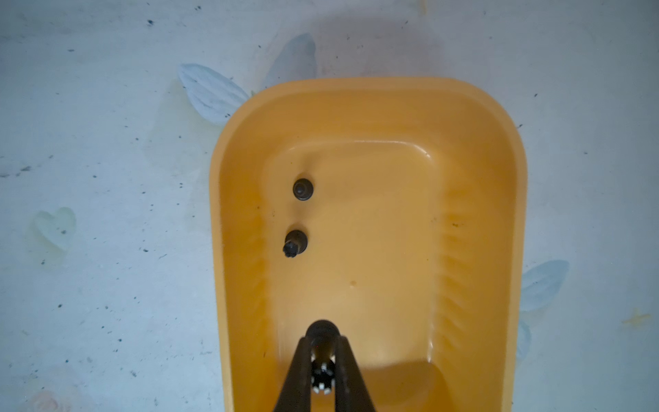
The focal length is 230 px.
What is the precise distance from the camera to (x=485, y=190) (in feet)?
0.453

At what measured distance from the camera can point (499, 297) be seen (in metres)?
0.132

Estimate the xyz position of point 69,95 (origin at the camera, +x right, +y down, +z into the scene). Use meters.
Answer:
(-0.195, -0.088, 0.178)

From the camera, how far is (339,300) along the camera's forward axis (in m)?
0.190

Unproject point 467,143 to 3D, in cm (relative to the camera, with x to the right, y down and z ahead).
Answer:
(8.8, -4.2, 14.0)

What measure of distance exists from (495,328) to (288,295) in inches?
5.51

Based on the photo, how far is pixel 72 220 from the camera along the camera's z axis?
18.8cm

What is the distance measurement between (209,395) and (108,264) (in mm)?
136

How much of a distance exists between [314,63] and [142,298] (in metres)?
0.227

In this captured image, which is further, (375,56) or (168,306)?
(168,306)

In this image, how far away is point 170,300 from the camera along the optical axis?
0.194 metres

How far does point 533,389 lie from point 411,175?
21.0 centimetres

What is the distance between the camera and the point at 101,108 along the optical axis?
0.178 meters

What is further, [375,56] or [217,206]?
[375,56]

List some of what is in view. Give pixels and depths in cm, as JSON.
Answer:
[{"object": "yellow tub", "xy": [481, 214], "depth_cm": 14.3}]

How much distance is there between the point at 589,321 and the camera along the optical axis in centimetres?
19.6

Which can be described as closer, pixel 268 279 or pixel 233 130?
pixel 233 130

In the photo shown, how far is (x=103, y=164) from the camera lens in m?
0.183
